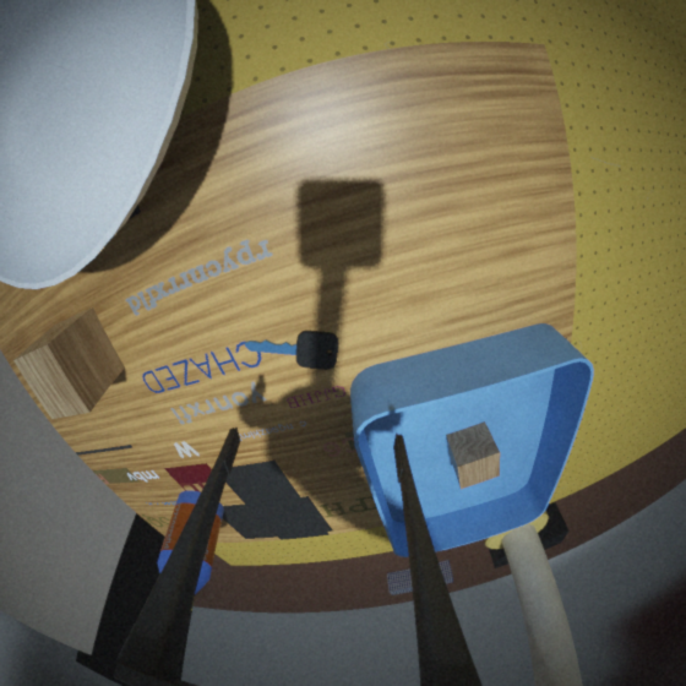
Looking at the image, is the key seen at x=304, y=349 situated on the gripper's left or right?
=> Left.
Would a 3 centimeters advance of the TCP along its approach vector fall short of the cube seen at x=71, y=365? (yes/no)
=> No.
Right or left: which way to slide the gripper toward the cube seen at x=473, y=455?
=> Right.
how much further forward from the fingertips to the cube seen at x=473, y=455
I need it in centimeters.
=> 4.1 centimeters.
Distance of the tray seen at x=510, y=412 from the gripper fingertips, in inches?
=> 6.6 inches.
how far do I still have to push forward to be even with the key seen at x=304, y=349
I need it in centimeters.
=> 6.2 centimeters.
